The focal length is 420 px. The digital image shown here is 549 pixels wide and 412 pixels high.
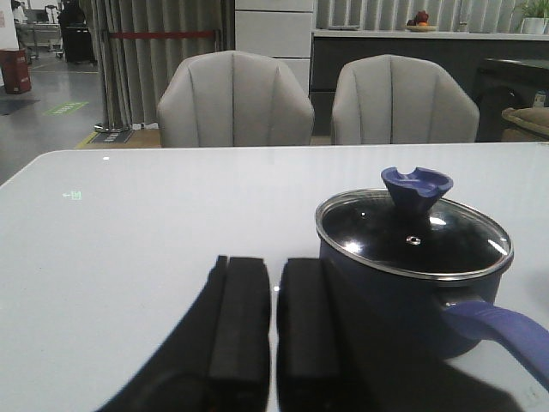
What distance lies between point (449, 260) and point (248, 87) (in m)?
1.17

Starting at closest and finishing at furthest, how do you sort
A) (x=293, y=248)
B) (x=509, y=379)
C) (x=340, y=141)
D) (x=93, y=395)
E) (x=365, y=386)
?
(x=365, y=386), (x=93, y=395), (x=509, y=379), (x=293, y=248), (x=340, y=141)

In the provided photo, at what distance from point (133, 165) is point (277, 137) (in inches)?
26.20

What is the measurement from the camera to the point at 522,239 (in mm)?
559

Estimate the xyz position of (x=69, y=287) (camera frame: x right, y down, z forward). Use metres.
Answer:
(-0.214, 0.104, 0.442)

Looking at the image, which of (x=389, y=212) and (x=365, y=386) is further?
(x=389, y=212)

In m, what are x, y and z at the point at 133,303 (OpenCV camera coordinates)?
(-0.140, 0.115, 0.419)

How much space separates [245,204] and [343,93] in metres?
0.83

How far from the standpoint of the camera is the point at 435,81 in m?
1.42

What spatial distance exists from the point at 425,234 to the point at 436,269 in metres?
0.04

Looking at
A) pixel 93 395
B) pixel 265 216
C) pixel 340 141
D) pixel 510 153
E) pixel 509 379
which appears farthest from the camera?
pixel 340 141

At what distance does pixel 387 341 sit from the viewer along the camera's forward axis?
7.9cm

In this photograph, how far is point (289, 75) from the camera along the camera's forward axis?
4.567 feet

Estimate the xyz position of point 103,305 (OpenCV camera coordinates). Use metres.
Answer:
(-0.168, 0.116, 0.415)

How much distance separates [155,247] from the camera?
519 millimetres

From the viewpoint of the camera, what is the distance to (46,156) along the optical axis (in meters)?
0.84

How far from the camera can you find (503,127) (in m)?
1.91

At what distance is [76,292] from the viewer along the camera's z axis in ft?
1.42

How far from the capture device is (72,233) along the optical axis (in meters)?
0.55

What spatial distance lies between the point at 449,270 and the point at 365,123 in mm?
1148

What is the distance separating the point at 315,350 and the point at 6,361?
36.3 centimetres

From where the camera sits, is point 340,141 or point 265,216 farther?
point 340,141

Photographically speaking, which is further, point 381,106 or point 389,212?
point 381,106
